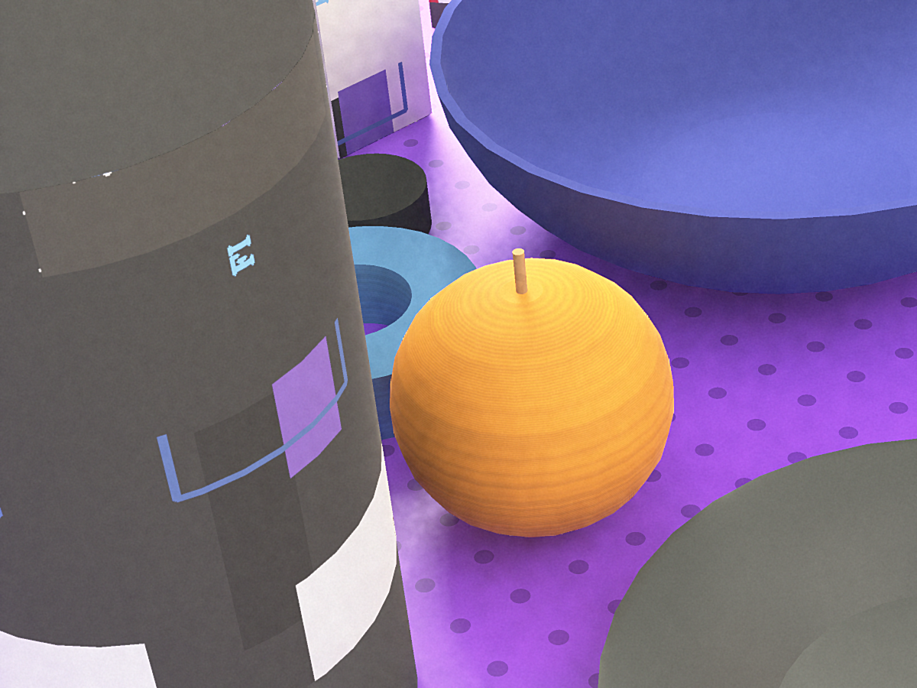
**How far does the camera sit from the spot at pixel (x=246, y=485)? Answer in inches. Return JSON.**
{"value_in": 12.1}

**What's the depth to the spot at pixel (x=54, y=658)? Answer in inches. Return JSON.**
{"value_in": 12.7}

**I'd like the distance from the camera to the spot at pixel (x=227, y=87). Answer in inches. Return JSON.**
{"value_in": 10.7}

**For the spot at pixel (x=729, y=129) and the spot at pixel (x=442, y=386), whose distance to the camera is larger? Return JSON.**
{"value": "spot at pixel (x=729, y=129)"}

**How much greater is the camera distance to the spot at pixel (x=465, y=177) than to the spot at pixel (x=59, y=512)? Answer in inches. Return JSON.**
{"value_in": 9.9}

